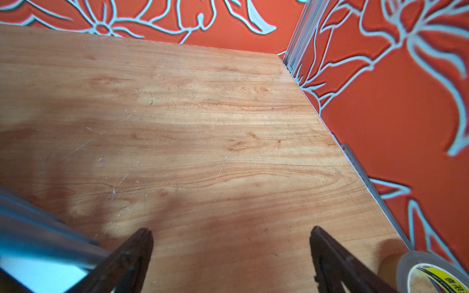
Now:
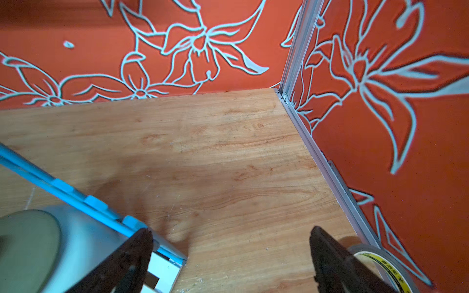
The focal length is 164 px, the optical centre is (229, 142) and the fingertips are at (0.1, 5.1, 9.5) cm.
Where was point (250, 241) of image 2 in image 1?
[251, 241]
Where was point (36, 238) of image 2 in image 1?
out of view
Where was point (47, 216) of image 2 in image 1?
out of view
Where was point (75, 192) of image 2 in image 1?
out of view
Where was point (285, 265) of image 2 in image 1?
[307, 283]
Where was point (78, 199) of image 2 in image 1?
out of view
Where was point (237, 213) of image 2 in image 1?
[230, 195]
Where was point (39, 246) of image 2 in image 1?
out of view
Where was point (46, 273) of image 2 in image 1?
out of view
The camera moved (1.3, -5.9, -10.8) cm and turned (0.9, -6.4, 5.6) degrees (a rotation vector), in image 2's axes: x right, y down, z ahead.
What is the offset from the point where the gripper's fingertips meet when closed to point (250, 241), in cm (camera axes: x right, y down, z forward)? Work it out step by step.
In image 1: (251, 241)
Lens distortion: small
With the camera's turn undone = (251, 241) rotated by (-0.9, 6.4, -5.6) degrees = (280, 243)
Shift in x = 280 − 250 = 30 px
Pixels from centre = 280 − 229 = 51 px
Depth = (focal length × move right − pixels from centre × move ahead) / shift = (164 × 1.3 − 51 × (-10.8)) / 30 = (213.2 − (-550.8)) / 30 = 764 / 30 = 25.5 cm
Right of the camera ≈ 3.3 cm
Down from the camera ≈ 14.4 cm
From the fingertips = (right, down, depth) − fingertips = (3.3, 14.4, 25.5) − (0.1, 5.1, 9.5) = (3.2, 9.3, 16.0) cm
Between the fingers? no
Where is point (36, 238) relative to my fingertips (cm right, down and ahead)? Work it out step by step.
In image 1: out of view, so can't triangulate
Depth by eye ≈ 15.9 cm
Right of the camera ≈ -18.7 cm
Down from the camera ≈ 8.7 cm
From the fingertips = (right, down, depth) − fingertips = (-18.7, 8.7, 15.9) − (0.1, 5.1, 9.5) = (-18.8, 3.6, 6.4) cm
Between the fingers? no
